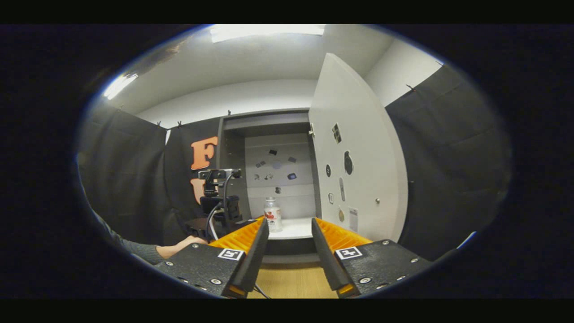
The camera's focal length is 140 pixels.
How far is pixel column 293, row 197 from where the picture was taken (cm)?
Close to 85.6 cm.
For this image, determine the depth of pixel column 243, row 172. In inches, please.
31.6 in.
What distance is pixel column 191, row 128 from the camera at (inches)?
36.0 in.
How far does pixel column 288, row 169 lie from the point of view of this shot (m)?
Close to 0.866 m.
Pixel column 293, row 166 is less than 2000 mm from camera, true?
Yes
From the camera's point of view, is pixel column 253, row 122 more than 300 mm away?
Yes
